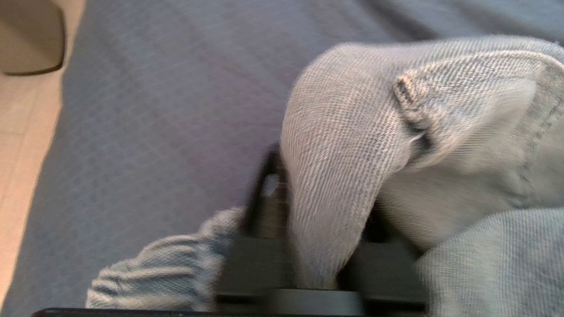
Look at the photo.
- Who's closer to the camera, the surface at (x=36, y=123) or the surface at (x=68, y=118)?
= surface at (x=68, y=118)
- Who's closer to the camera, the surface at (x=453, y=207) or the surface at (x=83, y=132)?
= surface at (x=453, y=207)
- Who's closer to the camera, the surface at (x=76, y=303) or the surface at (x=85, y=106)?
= surface at (x=76, y=303)
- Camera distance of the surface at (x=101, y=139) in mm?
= 178
